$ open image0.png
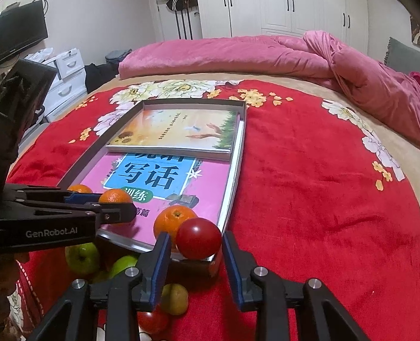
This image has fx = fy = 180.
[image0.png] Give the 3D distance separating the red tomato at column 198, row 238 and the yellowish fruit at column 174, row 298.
2.4 inches.
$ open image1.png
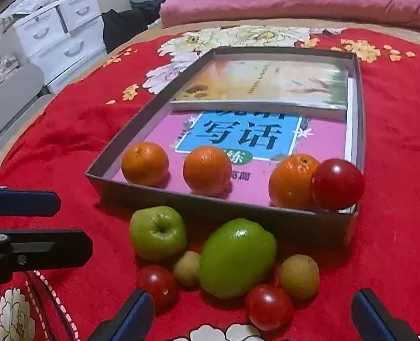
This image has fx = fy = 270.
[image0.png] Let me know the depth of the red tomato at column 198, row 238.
4.1 inches.
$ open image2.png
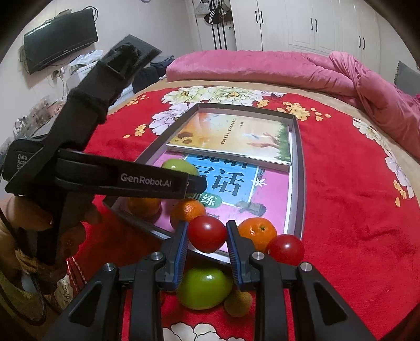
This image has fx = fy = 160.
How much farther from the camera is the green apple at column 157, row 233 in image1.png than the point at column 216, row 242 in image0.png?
2.4 inches.
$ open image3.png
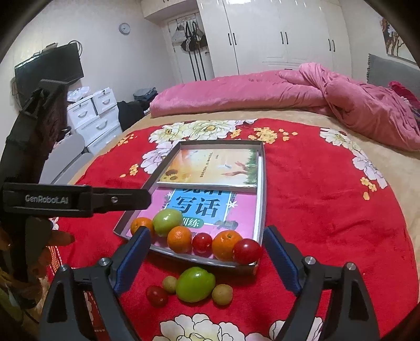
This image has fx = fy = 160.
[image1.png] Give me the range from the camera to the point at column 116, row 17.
57.0 inches.
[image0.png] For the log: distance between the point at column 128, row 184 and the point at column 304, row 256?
8.6 inches.
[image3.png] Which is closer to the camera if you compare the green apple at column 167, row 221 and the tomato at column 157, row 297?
The tomato.
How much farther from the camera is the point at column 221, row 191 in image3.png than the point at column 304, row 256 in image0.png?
6.2 inches.
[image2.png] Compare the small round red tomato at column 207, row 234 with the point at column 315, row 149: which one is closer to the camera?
The small round red tomato at column 207, row 234.
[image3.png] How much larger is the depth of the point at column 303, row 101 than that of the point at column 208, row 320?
16.7 inches.
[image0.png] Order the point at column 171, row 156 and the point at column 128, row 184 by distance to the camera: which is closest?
The point at column 128, row 184.
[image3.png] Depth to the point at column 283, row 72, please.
33.3 inches.
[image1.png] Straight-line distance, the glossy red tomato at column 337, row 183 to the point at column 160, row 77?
14.2 inches.
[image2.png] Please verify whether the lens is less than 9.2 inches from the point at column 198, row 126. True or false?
False.
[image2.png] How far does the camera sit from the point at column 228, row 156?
9.3 inches.
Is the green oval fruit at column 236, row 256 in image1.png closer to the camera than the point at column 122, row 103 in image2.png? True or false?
True.
